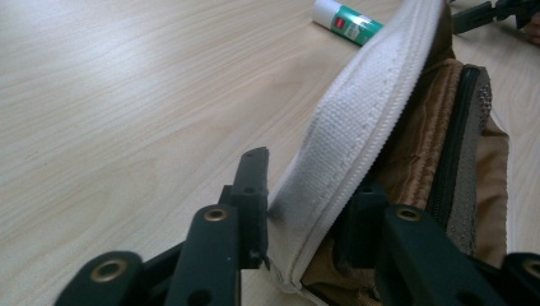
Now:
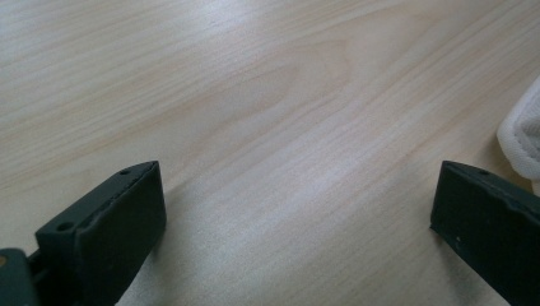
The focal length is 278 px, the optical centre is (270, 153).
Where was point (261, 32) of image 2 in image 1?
[79, 160]
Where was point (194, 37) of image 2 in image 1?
[7, 174]
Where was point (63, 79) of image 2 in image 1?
out of view
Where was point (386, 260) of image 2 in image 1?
out of view
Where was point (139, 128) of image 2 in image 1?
out of view
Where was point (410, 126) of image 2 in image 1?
hidden
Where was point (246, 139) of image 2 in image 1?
[54, 271]
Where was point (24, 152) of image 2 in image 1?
out of view
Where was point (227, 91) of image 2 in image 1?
[39, 225]
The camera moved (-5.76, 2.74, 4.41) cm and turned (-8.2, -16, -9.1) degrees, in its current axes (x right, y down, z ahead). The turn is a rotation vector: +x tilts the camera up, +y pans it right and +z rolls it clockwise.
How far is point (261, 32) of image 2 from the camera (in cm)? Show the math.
Match in image 1: (79, 160)
Lens distortion: small
Without the rotation = (79, 160) rotated by (8.2, 16, 9.1) degrees = (179, 101)
Parallax in x = 179 − 261 = -82 px
Pixels from centre = 179 − 270 = -91 px
Depth = (focal length × move right − pixels from centre × move ahead) ÷ parallax = (278 × (-5.76) − (-91) × 4.41) ÷ (-82) = (-1601.28 − (-401.31)) ÷ (-82) = -1199.97 ÷ (-82) = 14.6 cm
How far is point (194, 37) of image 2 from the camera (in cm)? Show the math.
Match in image 1: (7, 174)
Lens distortion: small
Without the rotation = (7, 174) rotated by (8.2, 16, 9.1) degrees = (127, 105)
Parallax in y = 105 − 37 = 68 px
Pixels from centre = 105 − 153 = -48 px
Depth = (focal length × move down − pixels from centre × move ahead) ÷ parallax = (278 × 2.74 − (-48) × 4.41) ÷ 68 = (761.72 − (-211.68)) ÷ 68 = 973.4 ÷ 68 = 14.3 cm
